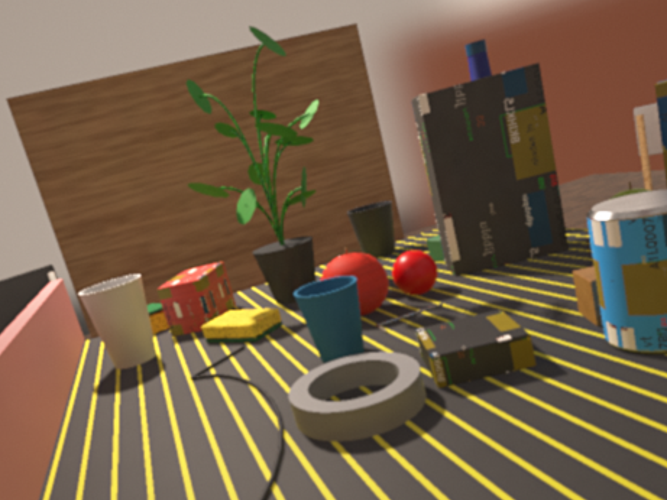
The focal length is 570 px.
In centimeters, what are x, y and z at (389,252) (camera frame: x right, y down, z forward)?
(9.9, 0.5, 102.8)

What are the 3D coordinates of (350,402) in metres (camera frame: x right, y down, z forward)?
(0.013, 0.113, 0.420)

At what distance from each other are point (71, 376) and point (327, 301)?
40.9cm

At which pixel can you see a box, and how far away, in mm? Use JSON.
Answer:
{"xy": [196, 298], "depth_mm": 816}

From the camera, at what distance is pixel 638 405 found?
1.230 feet

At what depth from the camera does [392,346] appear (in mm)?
582

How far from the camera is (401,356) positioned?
48.5 centimetres

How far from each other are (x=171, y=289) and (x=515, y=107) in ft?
1.714

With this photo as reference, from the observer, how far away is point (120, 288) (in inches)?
27.95

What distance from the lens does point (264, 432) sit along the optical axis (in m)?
0.457

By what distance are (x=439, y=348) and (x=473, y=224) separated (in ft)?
1.095

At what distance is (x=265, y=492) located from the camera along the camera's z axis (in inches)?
14.32

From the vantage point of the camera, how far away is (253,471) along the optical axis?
39.9 centimetres

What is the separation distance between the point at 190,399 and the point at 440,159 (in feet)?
1.413

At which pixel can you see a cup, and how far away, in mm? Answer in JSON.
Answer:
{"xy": [374, 229], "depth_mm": 1009}

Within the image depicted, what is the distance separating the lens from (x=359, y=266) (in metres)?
0.678
